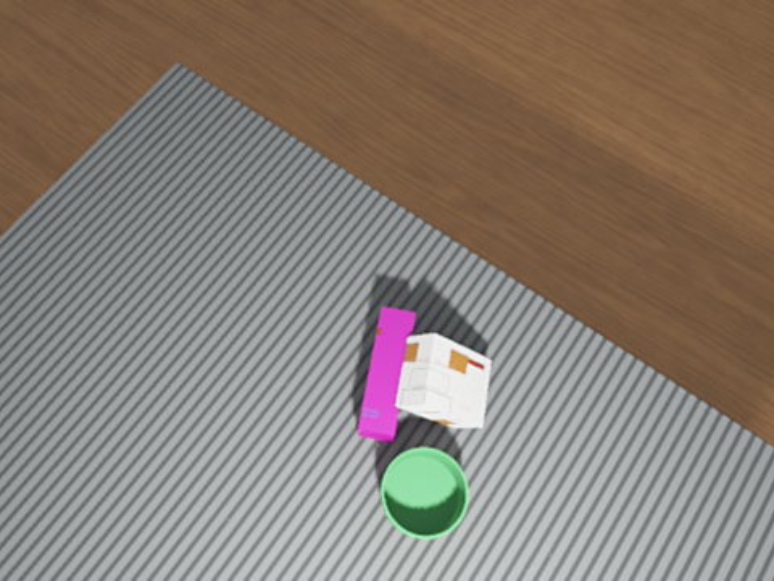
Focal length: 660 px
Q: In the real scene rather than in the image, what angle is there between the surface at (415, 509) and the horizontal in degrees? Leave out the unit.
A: 0
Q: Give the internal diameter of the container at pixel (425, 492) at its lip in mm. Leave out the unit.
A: 81
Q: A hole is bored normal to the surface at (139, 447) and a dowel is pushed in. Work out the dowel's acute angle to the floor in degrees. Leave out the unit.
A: 90
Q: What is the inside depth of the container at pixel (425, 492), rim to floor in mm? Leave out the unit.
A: 49
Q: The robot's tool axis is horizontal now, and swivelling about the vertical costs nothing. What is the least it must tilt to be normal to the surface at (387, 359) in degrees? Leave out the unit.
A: 90
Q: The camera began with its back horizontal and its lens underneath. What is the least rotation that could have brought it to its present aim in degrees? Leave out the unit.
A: 20
